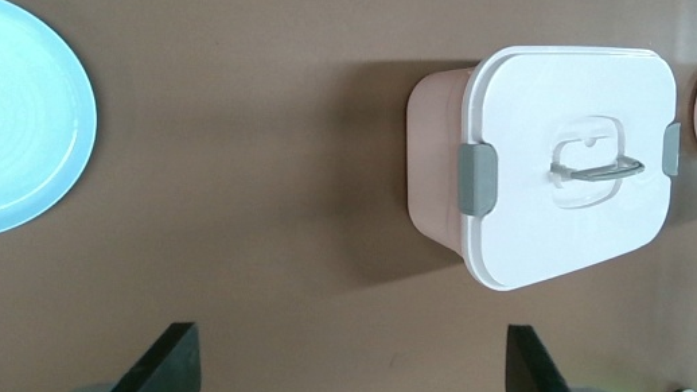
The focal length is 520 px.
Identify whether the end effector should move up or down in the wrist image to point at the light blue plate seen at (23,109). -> up
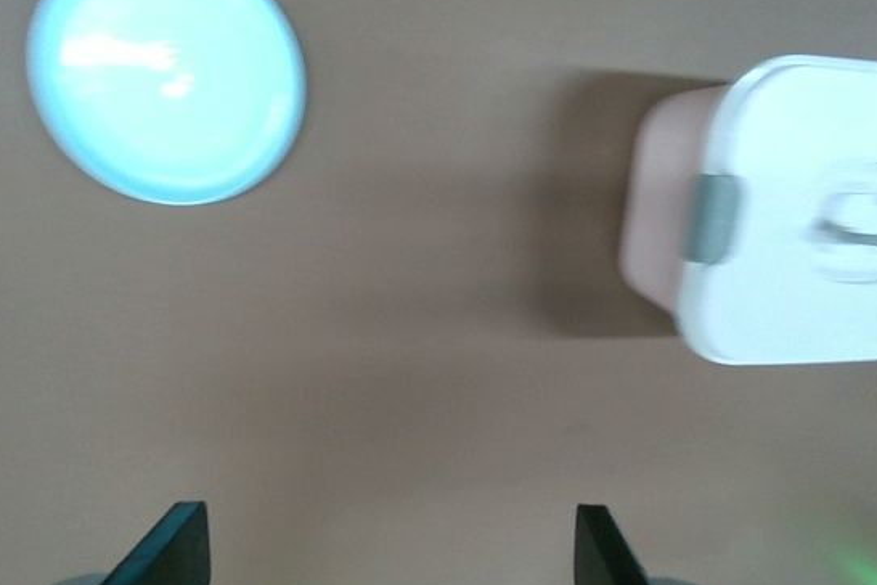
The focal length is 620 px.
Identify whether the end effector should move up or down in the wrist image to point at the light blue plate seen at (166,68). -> up
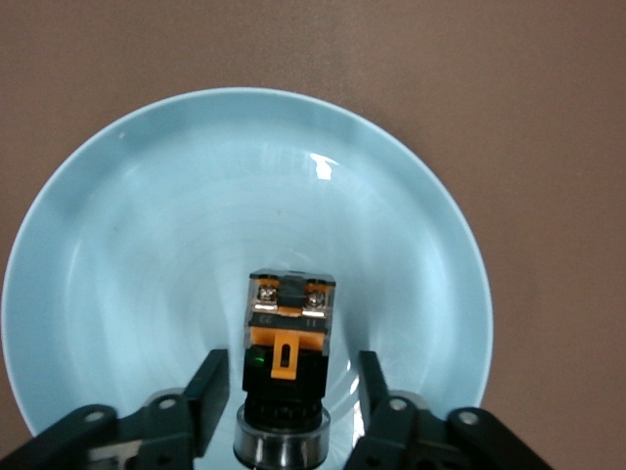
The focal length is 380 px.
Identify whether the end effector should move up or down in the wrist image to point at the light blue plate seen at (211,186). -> up
